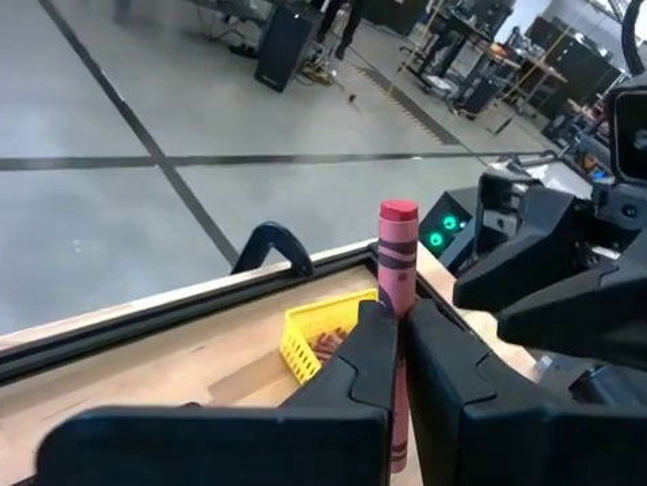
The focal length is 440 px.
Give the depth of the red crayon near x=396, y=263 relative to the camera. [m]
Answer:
0.09 meters
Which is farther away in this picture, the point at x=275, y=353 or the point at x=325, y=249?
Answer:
the point at x=325, y=249
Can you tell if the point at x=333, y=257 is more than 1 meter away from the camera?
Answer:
no
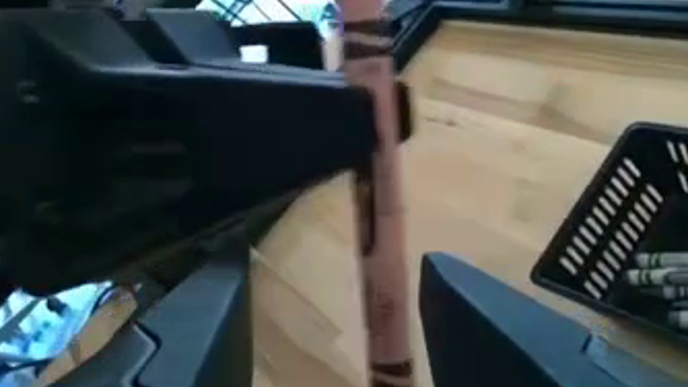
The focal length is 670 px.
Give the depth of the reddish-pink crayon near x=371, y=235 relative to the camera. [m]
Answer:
0.12 meters
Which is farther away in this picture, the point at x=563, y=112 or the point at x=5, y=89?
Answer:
the point at x=563, y=112
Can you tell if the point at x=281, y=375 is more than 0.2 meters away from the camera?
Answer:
yes
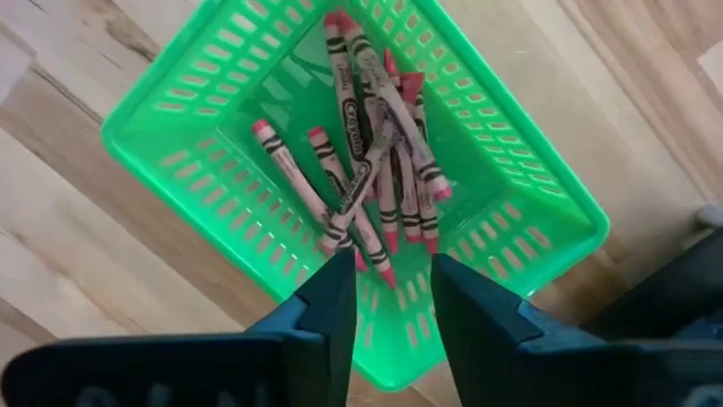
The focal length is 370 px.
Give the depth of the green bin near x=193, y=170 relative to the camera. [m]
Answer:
0.15 meters
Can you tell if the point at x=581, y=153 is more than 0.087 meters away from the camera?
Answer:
yes
